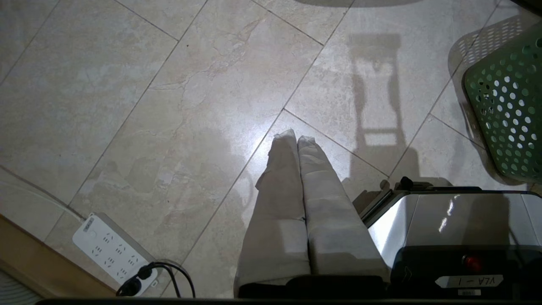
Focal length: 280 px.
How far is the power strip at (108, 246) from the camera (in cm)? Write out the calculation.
Physical size ≈ 18.3 cm
Edge pixels: (83, 223), (137, 271)
Apparent size = sqrt((137 - 83)^2 + (271 - 223)^2) = 72 px
Depth = focal length * physical size / apparent size = 280 * 18.3 / 72 = 71.2 cm
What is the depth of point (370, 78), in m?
0.733
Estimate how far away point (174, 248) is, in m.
0.706
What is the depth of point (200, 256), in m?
0.705
